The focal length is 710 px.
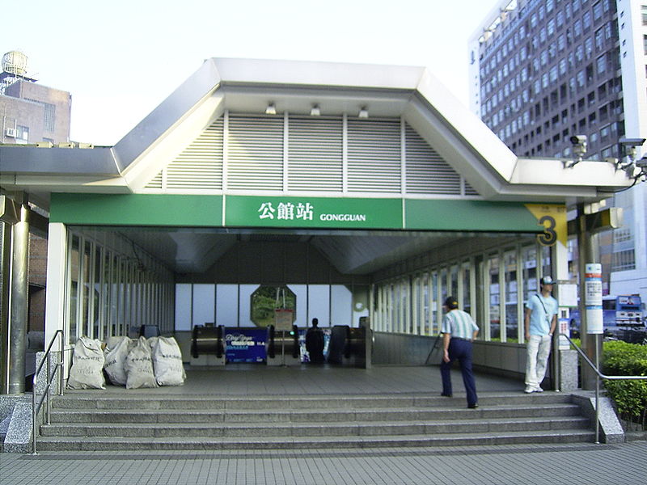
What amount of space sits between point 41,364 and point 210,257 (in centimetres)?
1228

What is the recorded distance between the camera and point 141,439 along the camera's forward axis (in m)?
8.61

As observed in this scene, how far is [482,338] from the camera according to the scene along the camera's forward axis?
585 inches

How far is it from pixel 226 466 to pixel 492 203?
5725 millimetres

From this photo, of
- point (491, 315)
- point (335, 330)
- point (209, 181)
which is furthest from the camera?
point (335, 330)

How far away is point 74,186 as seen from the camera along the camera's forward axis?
9.78 meters

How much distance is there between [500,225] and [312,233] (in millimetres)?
2888

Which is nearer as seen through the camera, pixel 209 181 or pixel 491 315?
pixel 209 181

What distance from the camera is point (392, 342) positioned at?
22641 millimetres

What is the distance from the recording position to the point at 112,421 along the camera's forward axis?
897cm

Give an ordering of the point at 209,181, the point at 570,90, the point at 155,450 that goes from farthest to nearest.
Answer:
1. the point at 570,90
2. the point at 209,181
3. the point at 155,450

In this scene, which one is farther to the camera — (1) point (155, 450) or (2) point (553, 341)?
(2) point (553, 341)

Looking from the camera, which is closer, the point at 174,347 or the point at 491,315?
the point at 174,347

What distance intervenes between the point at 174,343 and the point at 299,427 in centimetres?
322

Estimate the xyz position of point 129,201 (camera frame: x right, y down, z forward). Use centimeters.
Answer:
(-277, -58, 1018)

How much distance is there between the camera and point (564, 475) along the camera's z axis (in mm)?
7539

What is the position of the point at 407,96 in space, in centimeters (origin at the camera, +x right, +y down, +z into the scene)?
(120, -209, 1018)

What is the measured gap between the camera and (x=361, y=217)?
10.5 m

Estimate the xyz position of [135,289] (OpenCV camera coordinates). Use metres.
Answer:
(-4.51, 1.14, 17.08)

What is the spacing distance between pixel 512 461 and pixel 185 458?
3741 mm

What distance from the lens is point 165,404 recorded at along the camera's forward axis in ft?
30.7

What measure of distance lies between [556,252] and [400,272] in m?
10.4

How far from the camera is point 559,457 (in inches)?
333
